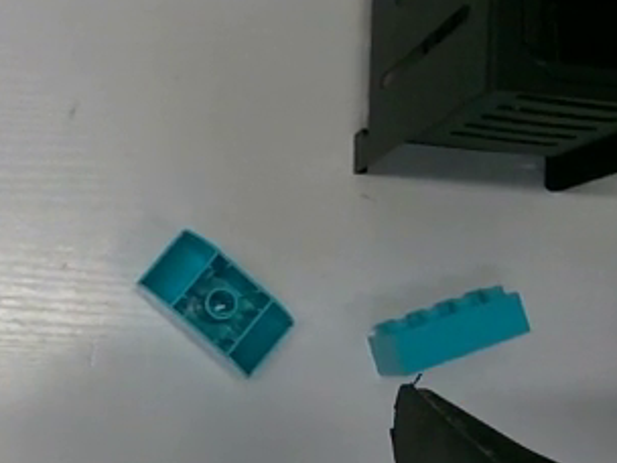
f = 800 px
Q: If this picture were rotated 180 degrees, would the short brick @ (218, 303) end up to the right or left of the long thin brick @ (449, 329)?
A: right
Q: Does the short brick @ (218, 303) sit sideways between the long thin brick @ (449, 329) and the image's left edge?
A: yes
